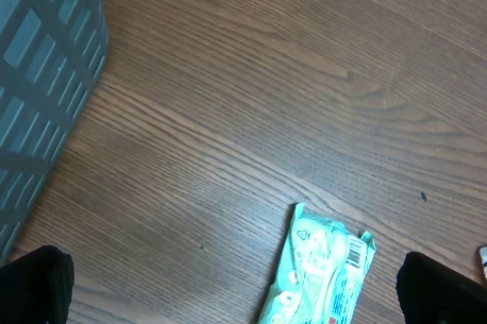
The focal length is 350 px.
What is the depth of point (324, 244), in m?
0.295
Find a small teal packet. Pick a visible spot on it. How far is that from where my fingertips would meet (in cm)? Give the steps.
Where the fingertips would meet: at (227, 267), depth ≈ 9.5 cm
Small teal packet: at (325, 261), depth ≈ 29.1 cm
Forward = object depth - fingertip depth = 29.1 - 9.5 = 19.6 cm
Right of the fingertips ≈ 8.1 cm
Down from the fingertips ≈ 6.5 cm
Straight-line distance = √(forward² + right² + down²) = √(19.6² + 8.1² + 6.5²) = 22.2 cm
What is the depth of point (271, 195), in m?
0.321
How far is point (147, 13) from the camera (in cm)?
34.1
